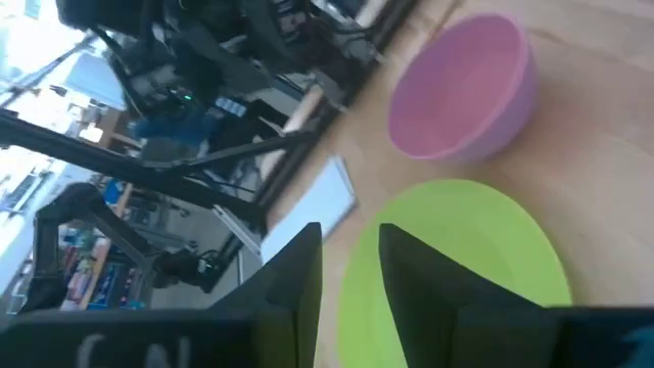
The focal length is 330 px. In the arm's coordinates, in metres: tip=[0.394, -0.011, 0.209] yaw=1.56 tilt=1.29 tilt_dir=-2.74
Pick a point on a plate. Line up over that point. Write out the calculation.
Plate: pixel (460, 246)
Spot straight below the gripper: (623, 348)
Offset right in the image ≈ -0.079 m
Offset up in the image ≈ 0.105 m
Image right, in the arm's axes = (cos(yaw), sin(yaw)) = (cos(1.56), sin(1.56)) = (0.011, 1.000)
Image up, in the arm's axes = (-sin(yaw), cos(yaw)) = (-1.000, 0.011)
Move = offset right * image right + offset up * image up = -0.079 * (0.011, 1.000) + 0.105 * (-1.000, 0.011) = (-0.106, -0.078) m
New position = tip + move = (0.394, -0.011) + (-0.106, -0.078) = (0.288, -0.089) m
Distance to move = sqrt((-0.106)^2 + (-0.078)^2) = 0.132 m
Lined up already (within 0.02 m)? 0.132 >= 0.02, so no
